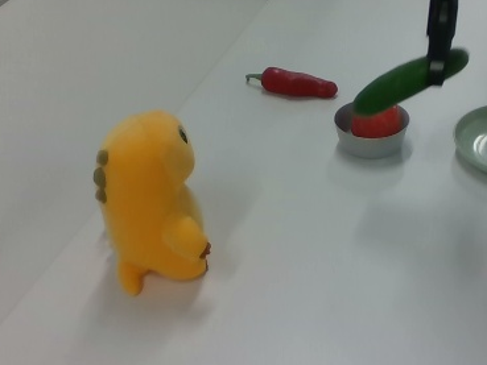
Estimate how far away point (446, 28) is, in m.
0.948
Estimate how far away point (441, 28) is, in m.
0.950
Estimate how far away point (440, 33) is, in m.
0.962
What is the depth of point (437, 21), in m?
0.945
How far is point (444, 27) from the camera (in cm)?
94.8
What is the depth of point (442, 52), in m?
0.978
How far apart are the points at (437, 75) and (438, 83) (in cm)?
1.5
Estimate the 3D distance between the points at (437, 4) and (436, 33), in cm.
3.6
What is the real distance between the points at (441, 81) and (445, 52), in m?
0.055
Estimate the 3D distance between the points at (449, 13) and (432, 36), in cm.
3.5
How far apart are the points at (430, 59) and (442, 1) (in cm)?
7.8
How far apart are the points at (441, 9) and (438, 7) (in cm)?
0.7
